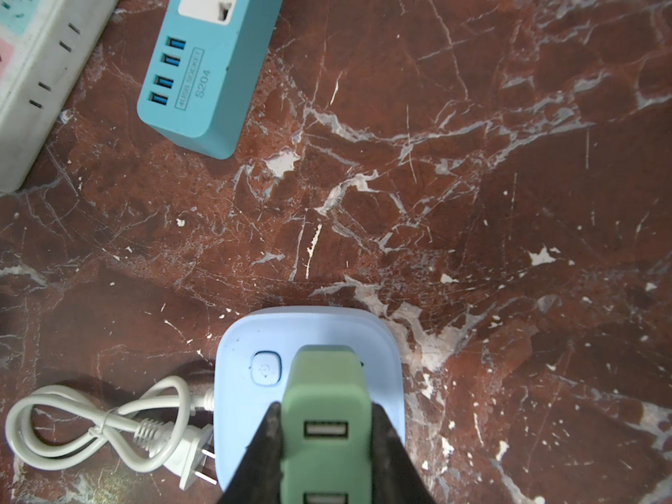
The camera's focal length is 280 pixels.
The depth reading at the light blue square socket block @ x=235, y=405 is 0.15 meters.
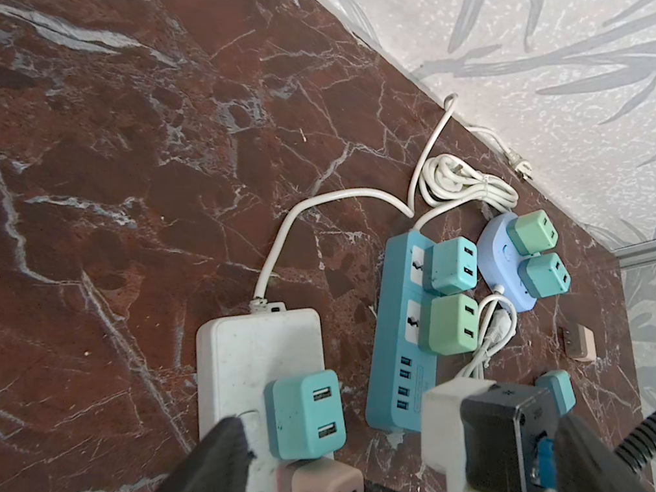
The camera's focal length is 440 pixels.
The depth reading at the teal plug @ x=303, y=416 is 0.26 meters.
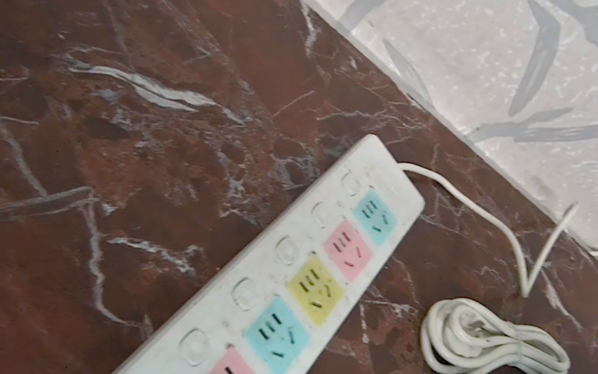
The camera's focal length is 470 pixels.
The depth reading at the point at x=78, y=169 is 0.30 meters.
